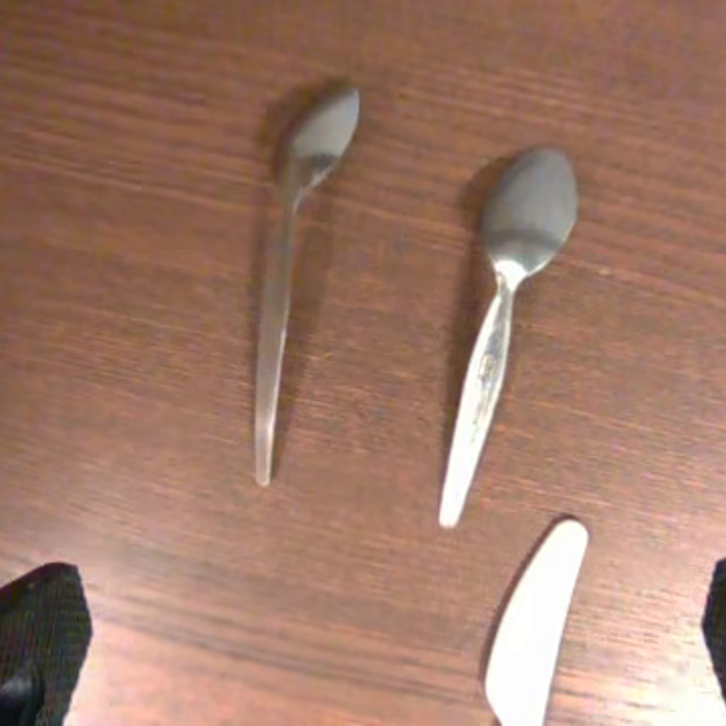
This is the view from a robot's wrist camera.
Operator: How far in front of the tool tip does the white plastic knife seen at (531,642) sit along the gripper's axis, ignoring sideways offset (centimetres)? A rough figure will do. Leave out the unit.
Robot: 10
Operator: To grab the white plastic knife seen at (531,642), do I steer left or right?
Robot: right
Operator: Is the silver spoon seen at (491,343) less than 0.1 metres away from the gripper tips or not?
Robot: no
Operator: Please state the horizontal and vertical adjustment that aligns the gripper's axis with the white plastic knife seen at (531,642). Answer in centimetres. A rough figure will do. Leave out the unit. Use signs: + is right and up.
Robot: (5, -12)
